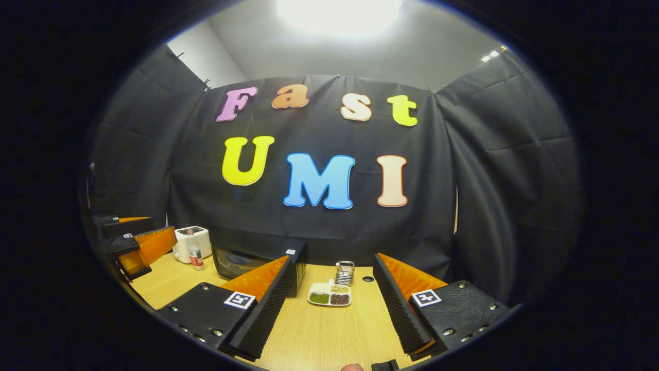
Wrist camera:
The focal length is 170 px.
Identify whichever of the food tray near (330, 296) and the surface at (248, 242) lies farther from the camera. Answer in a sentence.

The more distant is the surface at (248, 242).

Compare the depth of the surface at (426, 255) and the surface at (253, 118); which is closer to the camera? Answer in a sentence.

The surface at (426, 255) is closest.

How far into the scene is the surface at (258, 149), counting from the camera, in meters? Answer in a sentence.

The surface at (258, 149) sits about 0.798m away.

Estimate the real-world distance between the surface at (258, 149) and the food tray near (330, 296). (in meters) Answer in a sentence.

My estimate is 0.841m.

